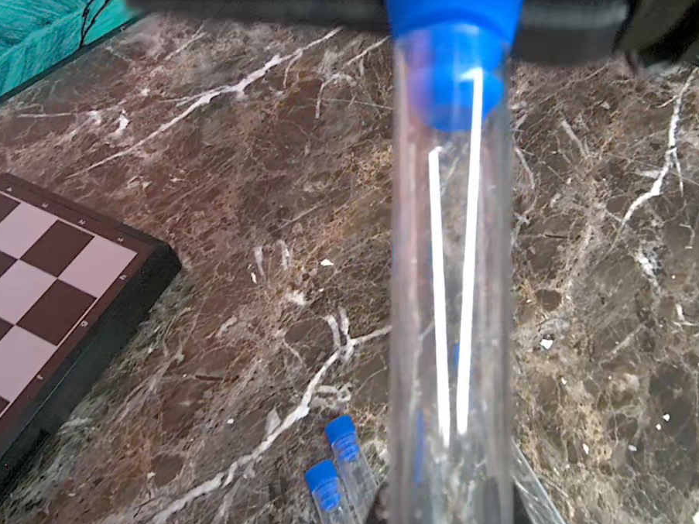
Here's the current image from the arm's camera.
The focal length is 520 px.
Pixel (642, 408) is less than 210 millimetres from camera, true? Return a boolean.
False
Say the depth of pixel (118, 69). Give it in millimeters. Write numbers in words.
Five hundred five millimetres
What depth would a depth sensor at the camera report for pixel (134, 445)? Give it in millimeters. Write numbers in words.
Three hundred thirty-two millimetres
Can you tell if pixel (381, 227) is more than 660 millimetres away from the camera? Return a boolean.
False
Judge whether pixel (602, 256) lies more than 500 millimetres away from the camera. Return a boolean.
False
need distance pixel (696, 517) to pixel (642, 408)
Give it in millimeters. Write numbers in words.
Fifty-seven millimetres
How far into the scene is pixel (696, 517), counting from the camera? Give it in millimeters. Write numbers in words.
Two hundred sixty-eight millimetres
What's the distance from my viewpoint to pixel (519, 172)? Give it in millimeters. Write numbers in words.
Three hundred ninety-six millimetres
